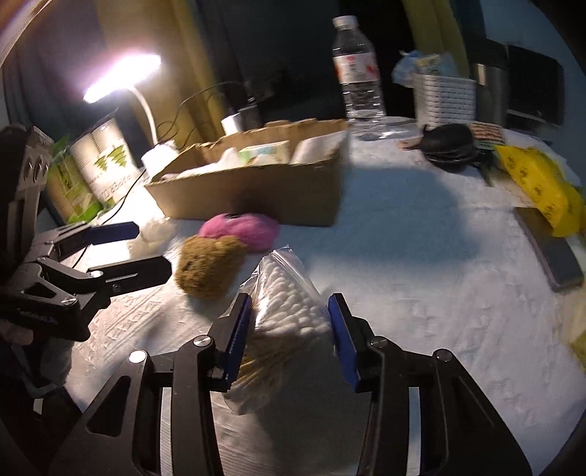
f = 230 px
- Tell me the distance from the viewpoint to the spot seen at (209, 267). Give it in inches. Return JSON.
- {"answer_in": 6.2}
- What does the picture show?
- A gripper reaches toward a clear-wrapped item on a cluttered table with a cardboard box, a plastic bottle and a lit lamp.
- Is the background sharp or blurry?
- Somewhat blurry
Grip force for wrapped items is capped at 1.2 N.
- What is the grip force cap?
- The grip force cap is 1.2 N.
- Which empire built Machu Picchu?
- The Inca Empire built Machu Picchu.
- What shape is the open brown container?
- Rectangular
